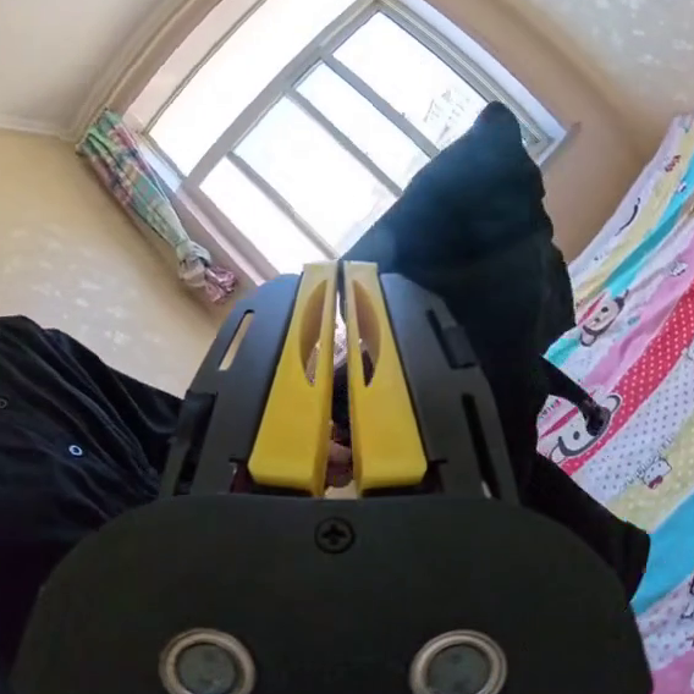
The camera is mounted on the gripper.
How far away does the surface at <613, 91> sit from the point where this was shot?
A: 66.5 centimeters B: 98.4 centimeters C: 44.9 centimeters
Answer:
B
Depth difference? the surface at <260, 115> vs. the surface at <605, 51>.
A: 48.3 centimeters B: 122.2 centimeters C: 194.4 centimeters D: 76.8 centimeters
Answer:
D
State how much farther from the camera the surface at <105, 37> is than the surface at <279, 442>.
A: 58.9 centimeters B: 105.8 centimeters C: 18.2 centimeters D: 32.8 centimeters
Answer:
B
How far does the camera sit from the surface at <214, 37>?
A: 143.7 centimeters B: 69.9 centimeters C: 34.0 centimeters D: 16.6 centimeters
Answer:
A
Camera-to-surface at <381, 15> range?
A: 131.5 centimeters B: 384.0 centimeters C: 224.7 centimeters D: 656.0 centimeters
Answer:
A
